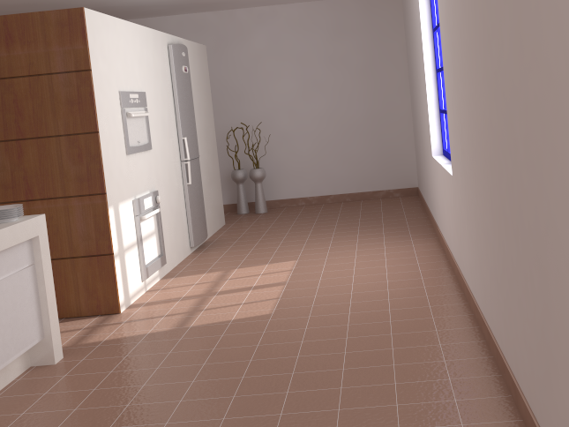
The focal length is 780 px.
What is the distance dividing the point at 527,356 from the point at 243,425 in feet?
3.83

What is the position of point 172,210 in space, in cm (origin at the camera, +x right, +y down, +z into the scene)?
(-95, -3, 676)

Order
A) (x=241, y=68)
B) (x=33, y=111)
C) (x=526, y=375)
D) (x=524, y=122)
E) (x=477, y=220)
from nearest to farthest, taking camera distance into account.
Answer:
(x=524, y=122)
(x=526, y=375)
(x=477, y=220)
(x=33, y=111)
(x=241, y=68)

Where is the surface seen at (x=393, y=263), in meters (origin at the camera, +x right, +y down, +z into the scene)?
(0.83, 0.38, 5.88)

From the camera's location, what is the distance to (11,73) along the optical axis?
16.9ft

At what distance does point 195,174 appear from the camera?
24.3 feet

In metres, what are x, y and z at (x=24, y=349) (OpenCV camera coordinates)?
(-1.30, 0.68, 4.09)

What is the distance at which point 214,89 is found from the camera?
32.0ft

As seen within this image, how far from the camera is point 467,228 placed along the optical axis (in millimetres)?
4294

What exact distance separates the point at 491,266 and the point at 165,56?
4299 millimetres

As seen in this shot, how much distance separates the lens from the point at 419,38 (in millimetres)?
6805

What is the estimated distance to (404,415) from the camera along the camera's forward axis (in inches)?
122

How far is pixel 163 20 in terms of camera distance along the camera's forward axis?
969 centimetres

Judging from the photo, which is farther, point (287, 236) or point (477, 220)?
point (287, 236)

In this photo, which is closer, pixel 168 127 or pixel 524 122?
pixel 524 122

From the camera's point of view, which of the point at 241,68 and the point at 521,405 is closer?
the point at 521,405

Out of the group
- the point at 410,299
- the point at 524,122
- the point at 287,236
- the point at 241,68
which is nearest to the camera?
the point at 524,122

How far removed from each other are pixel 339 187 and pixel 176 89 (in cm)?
325

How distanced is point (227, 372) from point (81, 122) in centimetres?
213

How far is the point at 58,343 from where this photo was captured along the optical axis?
14.4 feet

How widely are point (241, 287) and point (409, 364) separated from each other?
221 cm

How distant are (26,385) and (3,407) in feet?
0.94

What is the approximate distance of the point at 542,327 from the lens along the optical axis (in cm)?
241
